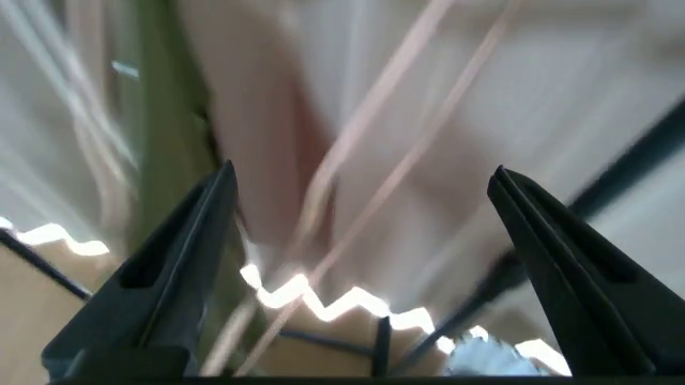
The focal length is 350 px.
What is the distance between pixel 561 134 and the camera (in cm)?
44.4

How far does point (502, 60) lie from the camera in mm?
376

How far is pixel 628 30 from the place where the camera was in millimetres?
329

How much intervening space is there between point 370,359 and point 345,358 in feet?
0.23

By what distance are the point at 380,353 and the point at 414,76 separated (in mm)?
810

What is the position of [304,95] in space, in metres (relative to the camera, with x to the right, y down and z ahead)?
(-0.047, -0.132, 0.469)

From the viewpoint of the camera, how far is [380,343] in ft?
3.23

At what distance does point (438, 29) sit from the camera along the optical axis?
0.36m

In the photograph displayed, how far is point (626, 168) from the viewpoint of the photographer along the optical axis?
8.48 inches

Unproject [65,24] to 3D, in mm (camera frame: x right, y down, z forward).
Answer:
(-302, -188, 379)

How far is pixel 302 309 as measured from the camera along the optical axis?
1021 millimetres

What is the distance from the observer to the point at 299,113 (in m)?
0.50

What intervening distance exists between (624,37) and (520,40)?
0.313 feet

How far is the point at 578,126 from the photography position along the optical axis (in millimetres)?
430

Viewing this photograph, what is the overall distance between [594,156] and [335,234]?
482 millimetres

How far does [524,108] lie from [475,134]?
0.224 feet

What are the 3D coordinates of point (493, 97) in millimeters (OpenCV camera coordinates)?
(187, -116, 417)

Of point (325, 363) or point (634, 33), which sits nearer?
point (634, 33)

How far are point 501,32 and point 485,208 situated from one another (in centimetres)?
32.5

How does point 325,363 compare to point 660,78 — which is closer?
point 660,78

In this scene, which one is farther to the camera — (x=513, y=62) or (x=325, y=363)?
(x=325, y=363)
